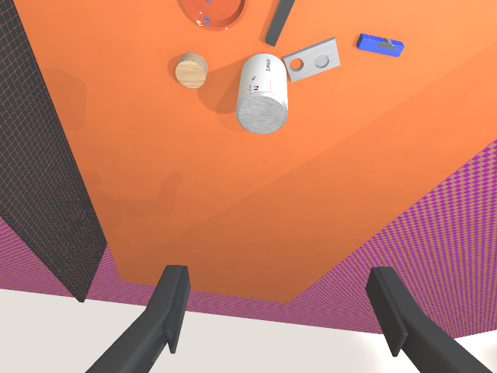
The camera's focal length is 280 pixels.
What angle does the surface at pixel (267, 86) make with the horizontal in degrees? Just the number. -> 90
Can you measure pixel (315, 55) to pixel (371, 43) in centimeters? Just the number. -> 7.8
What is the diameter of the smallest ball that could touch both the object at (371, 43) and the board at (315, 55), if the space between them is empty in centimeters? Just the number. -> 2.7
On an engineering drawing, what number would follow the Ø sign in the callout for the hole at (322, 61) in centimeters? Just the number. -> 2.1
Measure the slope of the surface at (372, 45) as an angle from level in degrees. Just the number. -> 1
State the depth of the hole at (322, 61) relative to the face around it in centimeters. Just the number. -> 0.6
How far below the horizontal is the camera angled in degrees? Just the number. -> 38
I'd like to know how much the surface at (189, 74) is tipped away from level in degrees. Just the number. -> 0
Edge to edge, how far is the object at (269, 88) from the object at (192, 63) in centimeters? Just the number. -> 5.6
